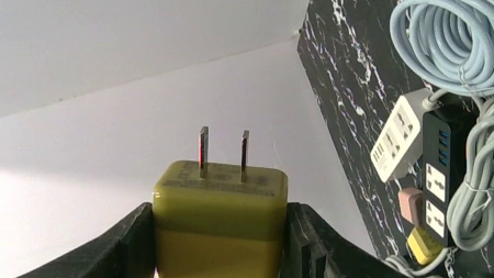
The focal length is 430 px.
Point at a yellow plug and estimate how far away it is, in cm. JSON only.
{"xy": [217, 212], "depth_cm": 12.8}
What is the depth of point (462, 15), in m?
0.313
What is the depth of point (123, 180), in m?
0.857
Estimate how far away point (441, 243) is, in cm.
49.1
